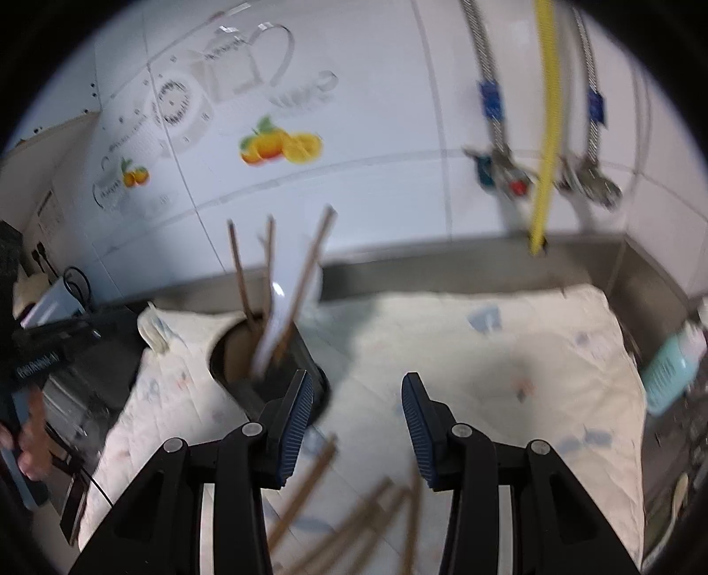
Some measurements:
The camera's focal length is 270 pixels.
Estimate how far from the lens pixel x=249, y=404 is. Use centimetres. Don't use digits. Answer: Twenty-four centimetres.
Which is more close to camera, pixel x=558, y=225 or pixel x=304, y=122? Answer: Pixel x=304, y=122.
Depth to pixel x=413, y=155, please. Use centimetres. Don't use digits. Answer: Twenty-six centimetres.
